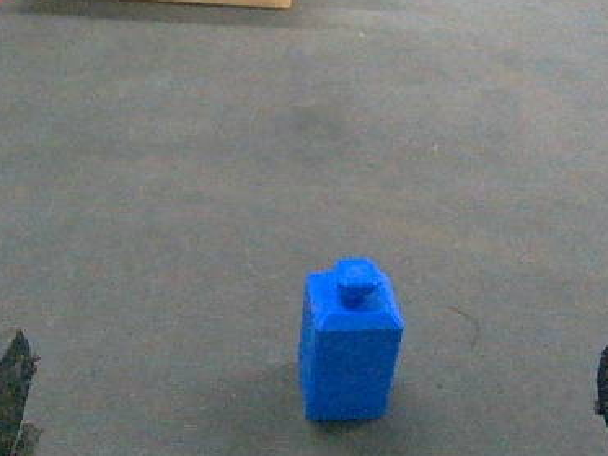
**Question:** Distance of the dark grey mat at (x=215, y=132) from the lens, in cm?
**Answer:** I'd estimate 68.1 cm.

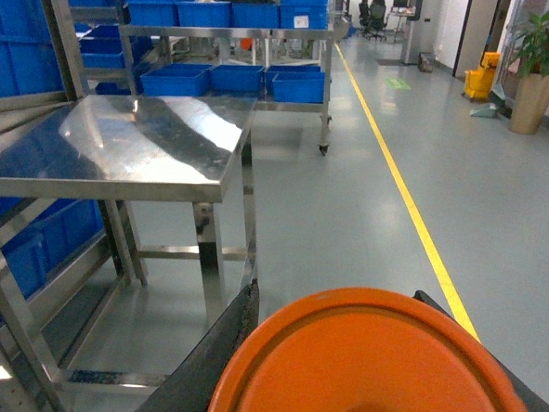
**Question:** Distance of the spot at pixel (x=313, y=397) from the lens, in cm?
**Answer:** I'd estimate 6.2 cm.

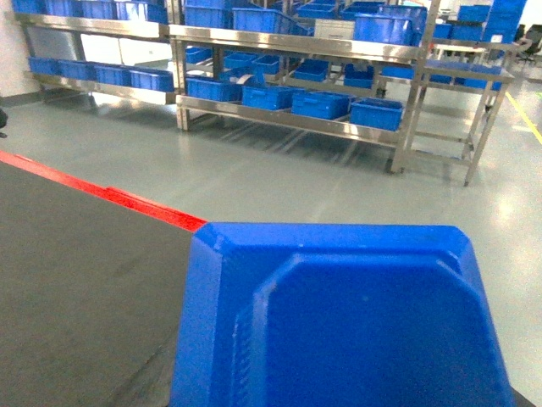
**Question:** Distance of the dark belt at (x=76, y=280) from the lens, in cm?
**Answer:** I'd estimate 38.9 cm.

